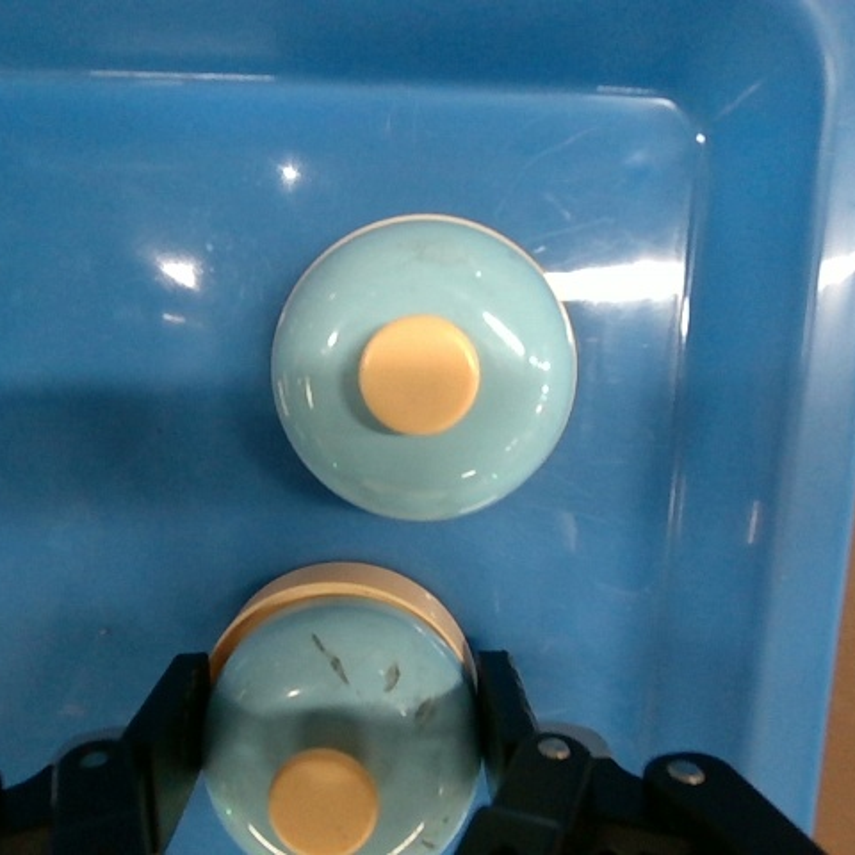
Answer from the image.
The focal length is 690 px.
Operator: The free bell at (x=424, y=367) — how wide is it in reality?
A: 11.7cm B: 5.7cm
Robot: B
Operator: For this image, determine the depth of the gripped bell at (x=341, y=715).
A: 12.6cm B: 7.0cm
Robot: A
